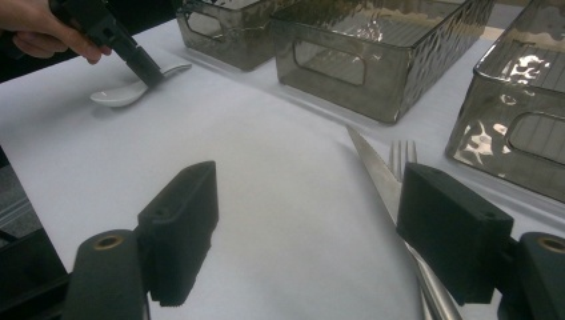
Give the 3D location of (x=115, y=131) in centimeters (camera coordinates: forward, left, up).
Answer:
(30.9, 17.9, 3.1)

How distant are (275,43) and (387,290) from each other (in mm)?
257

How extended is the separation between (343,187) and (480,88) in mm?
115

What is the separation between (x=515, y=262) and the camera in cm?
6.6

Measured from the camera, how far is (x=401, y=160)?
0.240 m

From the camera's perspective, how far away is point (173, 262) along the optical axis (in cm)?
6.7

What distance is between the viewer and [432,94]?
30.4 centimetres

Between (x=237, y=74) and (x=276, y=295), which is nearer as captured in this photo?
(x=276, y=295)

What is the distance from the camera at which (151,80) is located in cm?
34.9

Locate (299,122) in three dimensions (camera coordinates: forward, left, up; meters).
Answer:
(0.292, -0.017, 0.038)

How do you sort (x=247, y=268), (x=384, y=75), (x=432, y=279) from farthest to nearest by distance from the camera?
(x=384, y=75) > (x=247, y=268) > (x=432, y=279)

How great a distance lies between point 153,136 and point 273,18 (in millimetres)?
172

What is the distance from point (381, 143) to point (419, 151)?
3.1 cm

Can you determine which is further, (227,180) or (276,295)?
(227,180)

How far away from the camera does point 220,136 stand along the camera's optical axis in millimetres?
288

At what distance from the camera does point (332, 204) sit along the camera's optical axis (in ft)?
0.716

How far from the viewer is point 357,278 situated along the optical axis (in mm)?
178

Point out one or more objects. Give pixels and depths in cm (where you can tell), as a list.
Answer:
- knife (380, 176): 21.8 cm
- fork (403, 156)
